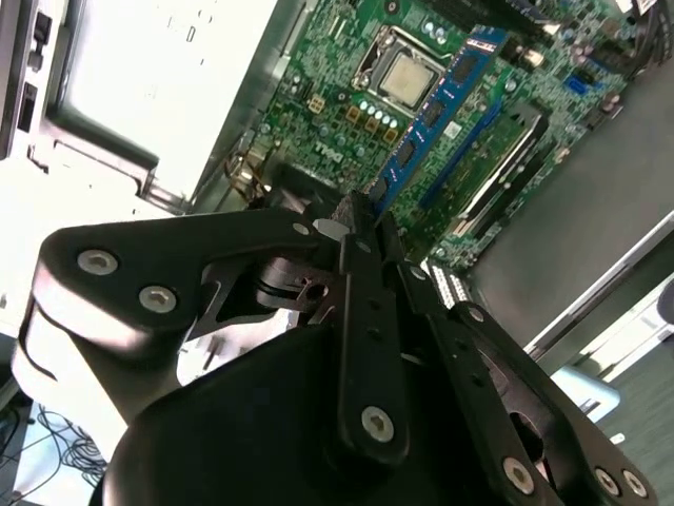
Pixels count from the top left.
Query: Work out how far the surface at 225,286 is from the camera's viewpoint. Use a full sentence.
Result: The surface at 225,286 lies at roughly 9.9 cm from the camera.
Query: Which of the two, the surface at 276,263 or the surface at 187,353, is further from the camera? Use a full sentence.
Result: Of the surface at 276,263 and the surface at 187,353, the more distant from the viewpoint is the surface at 187,353.
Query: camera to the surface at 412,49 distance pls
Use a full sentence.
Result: The photo places the surface at 412,49 at a depth of 32.0 cm.
